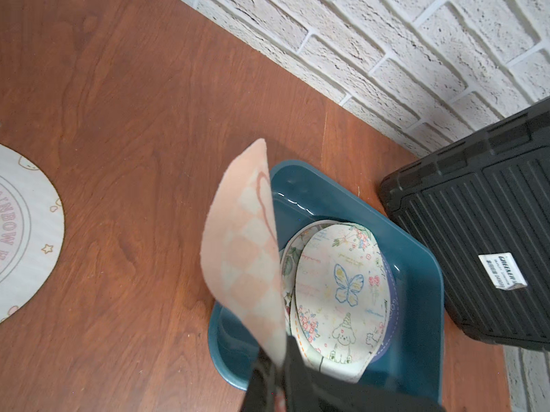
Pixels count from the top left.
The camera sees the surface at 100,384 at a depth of 221 millimeters.
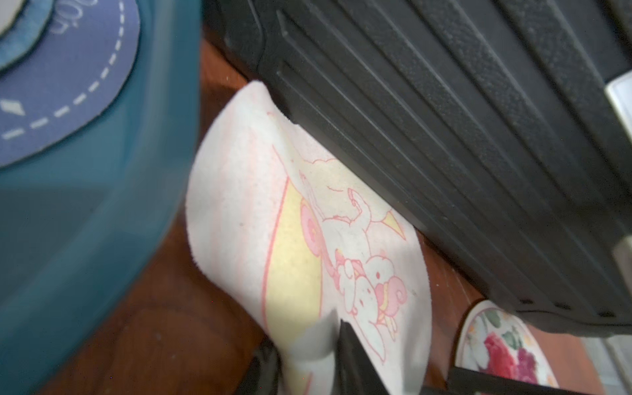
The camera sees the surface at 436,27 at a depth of 81 millimeters.
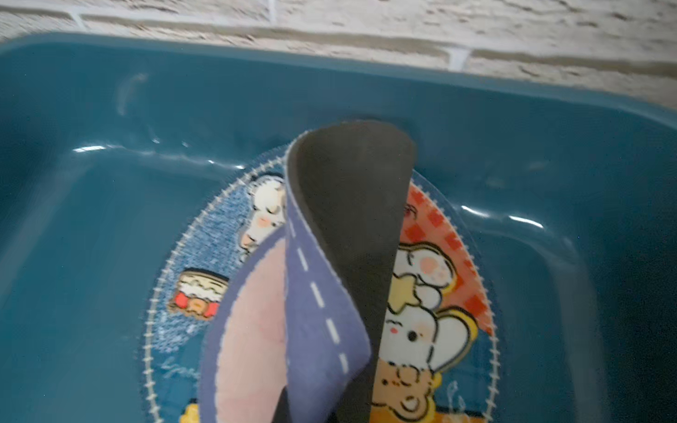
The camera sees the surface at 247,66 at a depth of 149 millimeters.
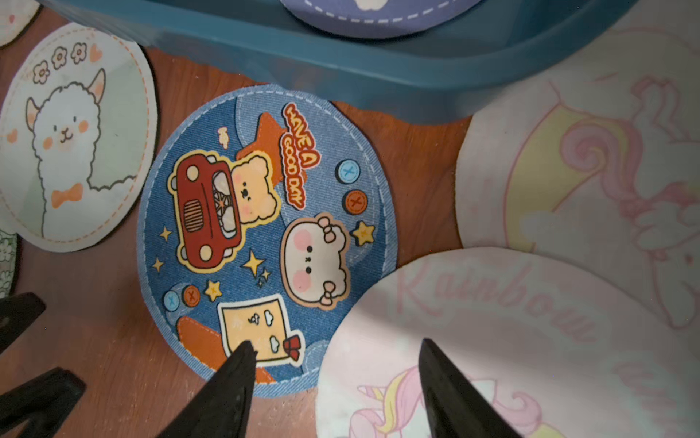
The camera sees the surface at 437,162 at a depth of 131 millimeters.
